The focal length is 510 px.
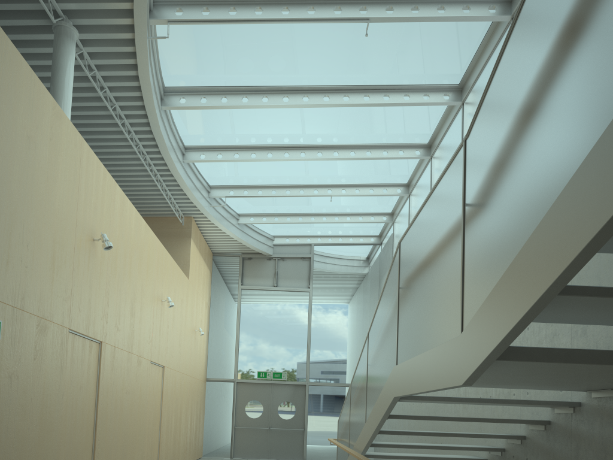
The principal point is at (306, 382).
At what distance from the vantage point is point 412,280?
142 inches

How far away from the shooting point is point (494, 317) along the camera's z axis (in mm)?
2048

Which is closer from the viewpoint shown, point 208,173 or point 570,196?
point 570,196

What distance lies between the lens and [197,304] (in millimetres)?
12302

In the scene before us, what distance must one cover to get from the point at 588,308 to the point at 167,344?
837cm

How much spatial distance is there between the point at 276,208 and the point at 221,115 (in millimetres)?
4097

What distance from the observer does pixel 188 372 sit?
11.5 meters

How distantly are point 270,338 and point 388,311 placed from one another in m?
9.85

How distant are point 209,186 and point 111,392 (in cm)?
604

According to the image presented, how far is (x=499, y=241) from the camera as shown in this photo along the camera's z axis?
6.81 feet

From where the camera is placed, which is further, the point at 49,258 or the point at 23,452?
the point at 49,258

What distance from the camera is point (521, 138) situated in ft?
6.28

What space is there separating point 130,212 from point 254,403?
7.66 meters

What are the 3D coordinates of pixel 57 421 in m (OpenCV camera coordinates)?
(-2.50, 0.39, 5.10)

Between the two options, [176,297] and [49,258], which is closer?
[49,258]

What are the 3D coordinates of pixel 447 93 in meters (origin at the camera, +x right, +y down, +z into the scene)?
(2.11, -4.32, 7.61)

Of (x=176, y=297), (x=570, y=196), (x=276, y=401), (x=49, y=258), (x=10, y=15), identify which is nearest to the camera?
(x=570, y=196)

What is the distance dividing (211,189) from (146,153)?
2600mm

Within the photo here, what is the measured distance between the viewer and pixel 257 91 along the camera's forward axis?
750 centimetres

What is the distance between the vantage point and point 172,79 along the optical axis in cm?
719

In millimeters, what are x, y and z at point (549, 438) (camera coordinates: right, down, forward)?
(2214, 509, 4638)

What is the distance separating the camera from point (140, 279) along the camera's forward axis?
25.1ft

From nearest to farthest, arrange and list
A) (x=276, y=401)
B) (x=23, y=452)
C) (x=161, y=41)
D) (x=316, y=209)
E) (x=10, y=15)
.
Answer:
(x=23, y=452)
(x=10, y=15)
(x=161, y=41)
(x=316, y=209)
(x=276, y=401)
